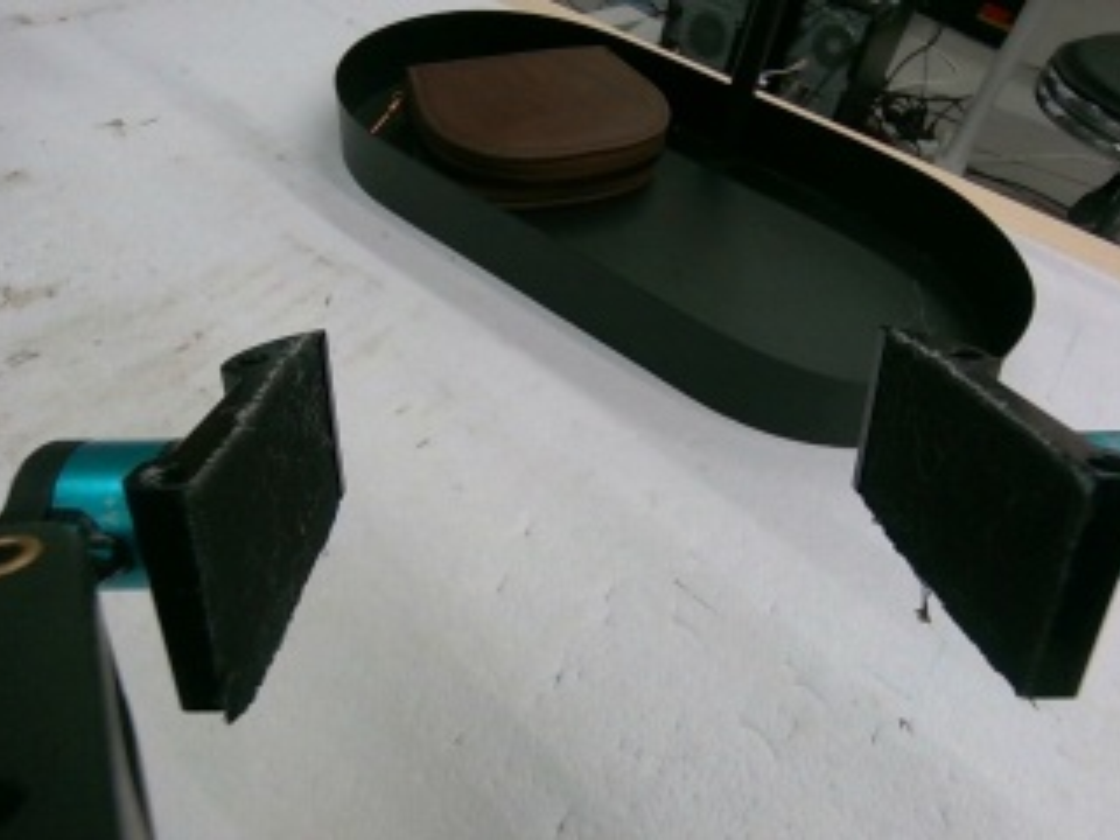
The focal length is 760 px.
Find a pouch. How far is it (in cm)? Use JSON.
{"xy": [530, 110], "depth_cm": 31.5}
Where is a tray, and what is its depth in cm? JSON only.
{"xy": [778, 376], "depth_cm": 22.9}
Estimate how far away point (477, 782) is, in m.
0.166
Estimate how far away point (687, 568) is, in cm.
20.8
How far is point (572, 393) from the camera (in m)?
0.247
